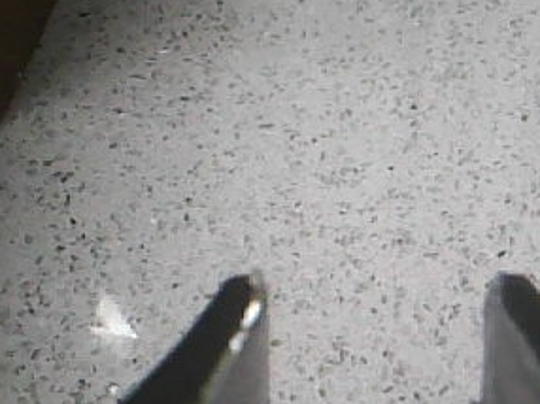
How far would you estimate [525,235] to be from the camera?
0.270 metres

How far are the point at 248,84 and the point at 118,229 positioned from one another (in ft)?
0.201

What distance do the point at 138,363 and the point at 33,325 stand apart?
0.032 meters

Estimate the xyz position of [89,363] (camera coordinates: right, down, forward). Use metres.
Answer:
(-0.048, 0.042, 0.265)

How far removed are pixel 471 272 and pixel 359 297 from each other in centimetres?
3.3

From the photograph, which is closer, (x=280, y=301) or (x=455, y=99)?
(x=280, y=301)

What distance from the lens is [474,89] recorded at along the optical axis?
11.53 inches

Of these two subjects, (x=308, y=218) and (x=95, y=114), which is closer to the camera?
(x=308, y=218)

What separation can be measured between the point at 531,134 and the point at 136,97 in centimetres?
12.6

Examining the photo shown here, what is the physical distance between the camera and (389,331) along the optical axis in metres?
0.261

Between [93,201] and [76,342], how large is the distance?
4.2 centimetres

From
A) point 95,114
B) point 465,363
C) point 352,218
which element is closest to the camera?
point 465,363

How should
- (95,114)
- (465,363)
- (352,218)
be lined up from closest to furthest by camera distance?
1. (465,363)
2. (352,218)
3. (95,114)

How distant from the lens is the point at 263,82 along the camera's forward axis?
300 mm

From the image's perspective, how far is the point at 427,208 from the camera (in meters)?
0.276

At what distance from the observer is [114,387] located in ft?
0.859

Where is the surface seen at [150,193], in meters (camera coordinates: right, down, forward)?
(-0.036, -0.003, 0.286)

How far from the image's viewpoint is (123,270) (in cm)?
27.6

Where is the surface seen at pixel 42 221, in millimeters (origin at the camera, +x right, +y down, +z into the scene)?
(-66, 5, 284)

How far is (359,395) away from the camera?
0.835 ft

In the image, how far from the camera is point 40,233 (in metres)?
0.283

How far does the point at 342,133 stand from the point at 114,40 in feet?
0.273
